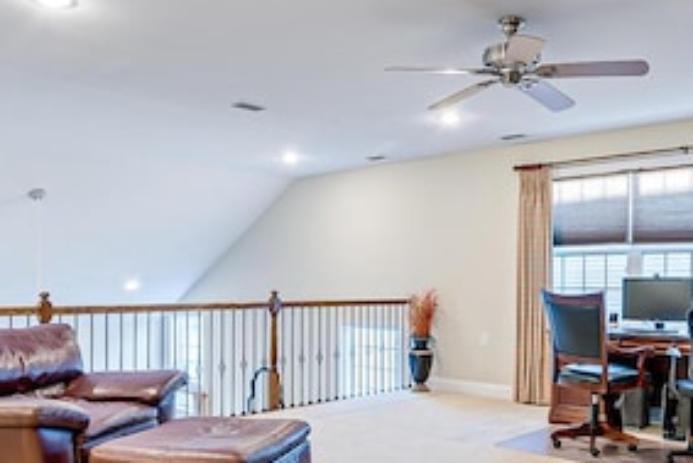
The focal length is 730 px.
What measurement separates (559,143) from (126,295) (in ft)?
20.0

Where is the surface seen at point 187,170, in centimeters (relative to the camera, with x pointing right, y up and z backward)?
(-172, 65, -822)

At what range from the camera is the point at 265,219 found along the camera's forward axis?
9586 mm

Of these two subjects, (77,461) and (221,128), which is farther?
(221,128)

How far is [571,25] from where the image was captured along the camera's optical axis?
12.2ft

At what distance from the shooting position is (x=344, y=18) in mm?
3726

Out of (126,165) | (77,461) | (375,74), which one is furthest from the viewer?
(126,165)

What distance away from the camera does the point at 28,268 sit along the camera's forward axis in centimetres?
840

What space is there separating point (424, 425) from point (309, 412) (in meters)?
1.07

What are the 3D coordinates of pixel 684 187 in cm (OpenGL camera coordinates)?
(278, 35, -577)

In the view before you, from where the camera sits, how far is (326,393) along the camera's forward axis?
28.3ft

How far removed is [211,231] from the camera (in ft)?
31.3

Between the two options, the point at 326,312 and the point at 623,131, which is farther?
the point at 326,312

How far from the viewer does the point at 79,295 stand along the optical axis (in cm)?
934

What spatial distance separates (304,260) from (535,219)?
3.34 meters

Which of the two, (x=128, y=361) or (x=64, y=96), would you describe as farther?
(x=128, y=361)

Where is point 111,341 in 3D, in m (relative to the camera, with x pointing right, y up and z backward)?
(-3.15, -1.52, -10.06)

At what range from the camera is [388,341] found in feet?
26.3

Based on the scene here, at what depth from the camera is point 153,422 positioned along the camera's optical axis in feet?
12.8

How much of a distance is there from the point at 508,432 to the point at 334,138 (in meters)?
3.05

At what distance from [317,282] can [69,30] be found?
17.1ft

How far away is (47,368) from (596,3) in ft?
11.2

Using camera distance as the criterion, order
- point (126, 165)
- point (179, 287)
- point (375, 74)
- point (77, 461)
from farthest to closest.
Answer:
point (179, 287), point (126, 165), point (375, 74), point (77, 461)
